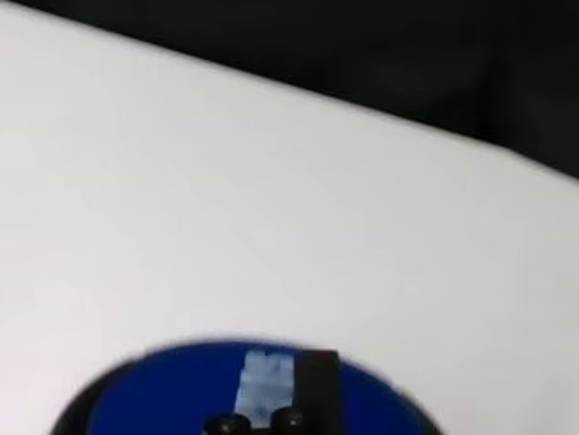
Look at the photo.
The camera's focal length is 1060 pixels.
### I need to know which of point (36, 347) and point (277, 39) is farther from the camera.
point (277, 39)

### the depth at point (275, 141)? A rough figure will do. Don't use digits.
forty-one centimetres

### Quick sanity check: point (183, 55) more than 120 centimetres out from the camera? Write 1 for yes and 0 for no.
0

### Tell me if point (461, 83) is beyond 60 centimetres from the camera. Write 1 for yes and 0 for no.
0

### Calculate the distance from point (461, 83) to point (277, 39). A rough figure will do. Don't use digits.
eight centimetres

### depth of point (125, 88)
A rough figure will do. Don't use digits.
forty-four centimetres

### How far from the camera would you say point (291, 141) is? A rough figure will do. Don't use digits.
forty-one centimetres

